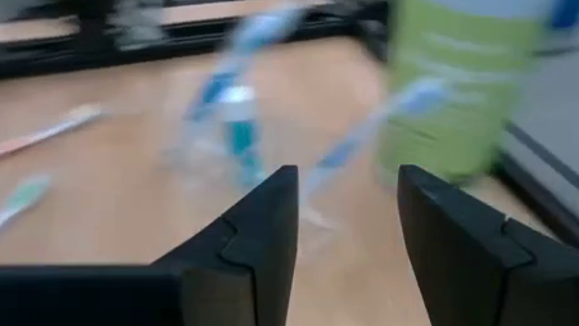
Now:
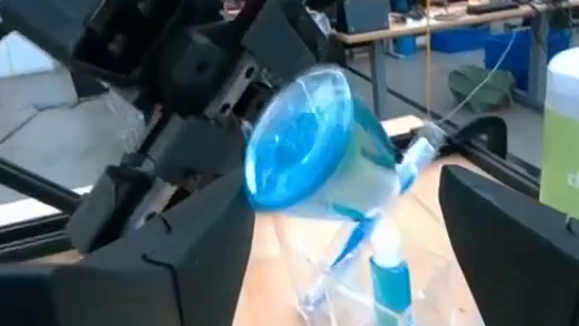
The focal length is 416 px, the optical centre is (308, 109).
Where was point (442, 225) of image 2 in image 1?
[316, 95]
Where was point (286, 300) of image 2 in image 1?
[154, 148]
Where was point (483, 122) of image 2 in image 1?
[381, 8]
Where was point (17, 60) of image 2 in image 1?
out of view
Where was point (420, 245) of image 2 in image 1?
[291, 110]
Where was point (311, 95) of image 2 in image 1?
moved
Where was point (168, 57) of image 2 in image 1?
out of view
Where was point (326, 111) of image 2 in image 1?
moved
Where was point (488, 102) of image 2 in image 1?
out of view
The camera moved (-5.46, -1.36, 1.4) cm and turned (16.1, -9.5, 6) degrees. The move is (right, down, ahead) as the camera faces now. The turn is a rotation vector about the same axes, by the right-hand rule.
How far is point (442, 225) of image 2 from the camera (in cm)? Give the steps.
Match in image 1: (316, 95)
Lens distortion: small
With the camera's turn undone = (316, 95) rotated by (-16.1, 9.5, -6) degrees = (392, 210)
Parallax in x = 392 − 442 = -50 px
Pixels from centre = 392 − 308 = 84 px
Depth = (focal length × move right − pixels from centre × move ahead) ÷ parallax = (416 × (-5.46) − 84 × 1.4) ÷ (-50) = (-2271.36 − 117.6) ÷ (-50) = -2388.96 ÷ (-50) = 47.8 cm
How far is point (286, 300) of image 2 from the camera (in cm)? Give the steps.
Match in image 1: (154, 148)
Lens distortion: small
With the camera's turn undone = (154, 148) rotated by (-16.1, 9.5, -6) degrees = (232, 281)
Parallax in x = 232 − 286 = -54 px
Pixels from centre = 232 − 308 = -76 px
Depth = (focal length × move right − pixels from centre × move ahead) ÷ parallax = (416 × (-5.46) − (-76) × 1.4) ÷ (-54) = (-2271.36 − (-106.4)) ÷ (-54) = -2164.96 ÷ (-54) = 40.1 cm
